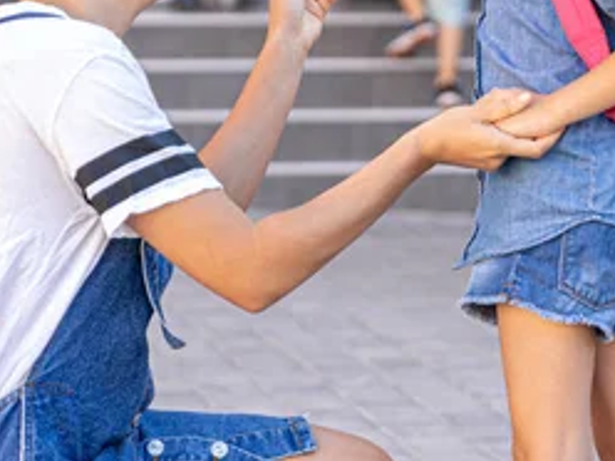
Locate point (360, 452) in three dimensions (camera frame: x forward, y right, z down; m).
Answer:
(3.58, 0.08, 0.33)

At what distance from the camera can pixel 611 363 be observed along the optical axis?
11.5ft

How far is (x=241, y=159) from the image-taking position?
11.6 feet

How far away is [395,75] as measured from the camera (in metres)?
10.7

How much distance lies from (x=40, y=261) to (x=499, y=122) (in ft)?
2.10

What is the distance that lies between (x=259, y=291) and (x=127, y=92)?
1.01ft

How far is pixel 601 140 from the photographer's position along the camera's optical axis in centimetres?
334

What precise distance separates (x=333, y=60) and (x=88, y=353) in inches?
299

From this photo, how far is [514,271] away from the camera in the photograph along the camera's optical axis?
11.0ft

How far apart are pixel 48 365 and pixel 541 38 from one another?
0.82m

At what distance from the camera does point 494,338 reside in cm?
723

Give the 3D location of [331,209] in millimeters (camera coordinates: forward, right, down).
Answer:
(3185, 31, -28)

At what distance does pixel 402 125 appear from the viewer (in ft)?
34.4

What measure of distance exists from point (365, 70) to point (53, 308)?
751 cm

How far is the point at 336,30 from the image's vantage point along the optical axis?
35.7 feet

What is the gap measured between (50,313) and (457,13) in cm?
733

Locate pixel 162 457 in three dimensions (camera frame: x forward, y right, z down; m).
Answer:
(3.39, -0.20, 0.31)

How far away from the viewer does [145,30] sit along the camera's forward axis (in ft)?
35.5
